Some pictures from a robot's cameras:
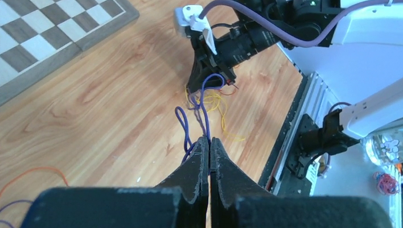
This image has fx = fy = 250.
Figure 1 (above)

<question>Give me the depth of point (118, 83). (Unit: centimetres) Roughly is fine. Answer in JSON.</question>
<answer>{"result_cm": 43}</answer>
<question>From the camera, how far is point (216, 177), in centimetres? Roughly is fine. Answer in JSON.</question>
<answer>{"result_cm": 9}</answer>
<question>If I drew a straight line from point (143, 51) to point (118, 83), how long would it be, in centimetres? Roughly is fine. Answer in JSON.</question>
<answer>{"result_cm": 9}</answer>
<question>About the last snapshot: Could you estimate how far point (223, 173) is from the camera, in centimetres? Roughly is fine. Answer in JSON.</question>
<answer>{"result_cm": 9}</answer>
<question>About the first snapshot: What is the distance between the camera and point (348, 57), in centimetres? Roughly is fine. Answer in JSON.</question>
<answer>{"result_cm": 76}</answer>
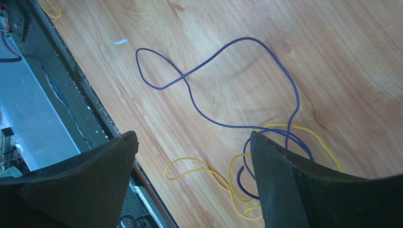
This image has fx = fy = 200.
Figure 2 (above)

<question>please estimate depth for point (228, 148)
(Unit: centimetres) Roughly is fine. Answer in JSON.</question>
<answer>{"result_cm": 21}</answer>
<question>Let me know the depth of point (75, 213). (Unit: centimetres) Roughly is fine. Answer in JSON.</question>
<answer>{"result_cm": 8}</answer>
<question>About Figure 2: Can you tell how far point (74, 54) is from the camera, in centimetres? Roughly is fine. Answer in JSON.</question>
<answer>{"result_cm": 33}</answer>
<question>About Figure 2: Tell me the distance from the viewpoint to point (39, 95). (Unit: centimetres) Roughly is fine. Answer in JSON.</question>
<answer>{"result_cm": 45}</answer>
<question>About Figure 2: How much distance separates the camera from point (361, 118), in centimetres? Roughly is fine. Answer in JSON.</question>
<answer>{"result_cm": 14}</answer>
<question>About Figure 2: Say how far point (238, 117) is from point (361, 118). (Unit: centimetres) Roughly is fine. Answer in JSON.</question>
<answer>{"result_cm": 9}</answer>
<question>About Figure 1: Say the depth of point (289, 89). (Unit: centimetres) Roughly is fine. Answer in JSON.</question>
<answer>{"result_cm": 72}</answer>
